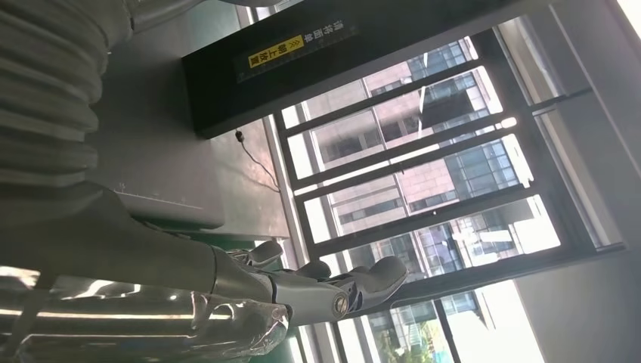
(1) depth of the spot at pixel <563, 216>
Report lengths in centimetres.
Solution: 204.6cm.
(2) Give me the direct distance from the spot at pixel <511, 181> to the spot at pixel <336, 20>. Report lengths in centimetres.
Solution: approx 214.4cm
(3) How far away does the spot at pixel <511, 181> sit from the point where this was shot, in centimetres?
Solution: 217.8cm or so.
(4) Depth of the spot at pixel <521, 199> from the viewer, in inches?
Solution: Depth: 84.3in.
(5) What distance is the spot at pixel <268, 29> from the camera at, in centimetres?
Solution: Somewhere near 50.0cm.
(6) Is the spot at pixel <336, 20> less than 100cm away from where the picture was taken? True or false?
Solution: true
